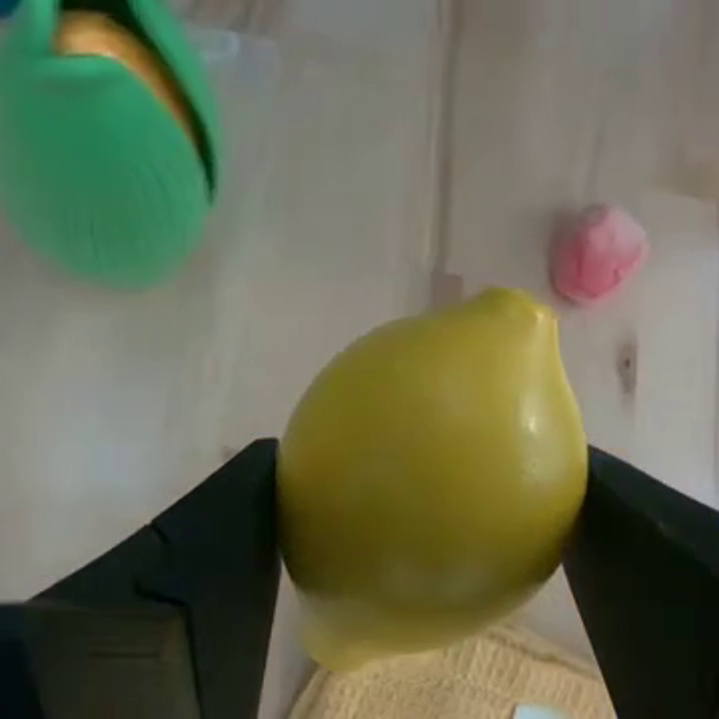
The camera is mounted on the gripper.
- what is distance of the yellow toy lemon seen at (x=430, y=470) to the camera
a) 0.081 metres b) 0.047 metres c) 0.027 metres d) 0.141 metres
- a
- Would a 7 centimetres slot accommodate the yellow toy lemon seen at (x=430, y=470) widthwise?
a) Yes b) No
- a
